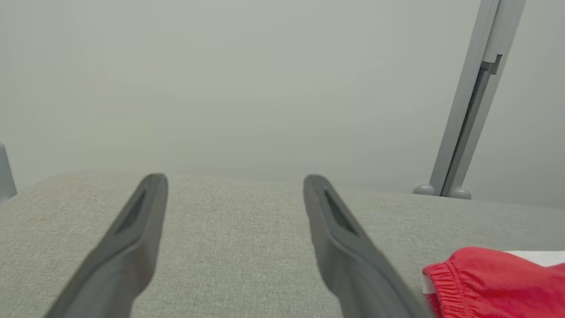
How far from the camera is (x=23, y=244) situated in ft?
1.01

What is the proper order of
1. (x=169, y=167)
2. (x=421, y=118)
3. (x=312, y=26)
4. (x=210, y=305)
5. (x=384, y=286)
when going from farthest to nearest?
1. (x=169, y=167)
2. (x=421, y=118)
3. (x=312, y=26)
4. (x=210, y=305)
5. (x=384, y=286)

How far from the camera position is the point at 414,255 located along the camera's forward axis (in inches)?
13.06

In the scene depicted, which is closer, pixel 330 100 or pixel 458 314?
pixel 458 314

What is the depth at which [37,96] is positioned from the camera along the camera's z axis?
0.73 metres

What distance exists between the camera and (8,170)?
2.707ft

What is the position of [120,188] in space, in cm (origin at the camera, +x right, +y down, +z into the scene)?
(-19.7, 3.6, 42.3)

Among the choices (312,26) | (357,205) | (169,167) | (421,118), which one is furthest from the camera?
(169,167)

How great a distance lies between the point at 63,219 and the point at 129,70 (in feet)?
1.42

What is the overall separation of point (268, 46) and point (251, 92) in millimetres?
94

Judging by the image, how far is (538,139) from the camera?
0.71 m

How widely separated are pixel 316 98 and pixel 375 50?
132 millimetres

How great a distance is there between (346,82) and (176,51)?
32.8cm

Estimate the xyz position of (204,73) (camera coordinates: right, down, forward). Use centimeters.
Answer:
(-15.3, -16.7, 69.4)

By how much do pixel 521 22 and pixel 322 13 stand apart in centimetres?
32.9

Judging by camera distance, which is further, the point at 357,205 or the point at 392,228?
the point at 357,205

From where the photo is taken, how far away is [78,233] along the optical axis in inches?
12.80

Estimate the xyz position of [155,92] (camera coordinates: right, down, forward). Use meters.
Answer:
(-0.258, -0.134, 0.716)

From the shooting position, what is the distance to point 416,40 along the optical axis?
0.65 metres

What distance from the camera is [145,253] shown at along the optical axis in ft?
0.25

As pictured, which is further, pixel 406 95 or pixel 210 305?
pixel 406 95

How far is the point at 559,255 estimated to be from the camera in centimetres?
30.5

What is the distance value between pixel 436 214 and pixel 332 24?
38.7 cm
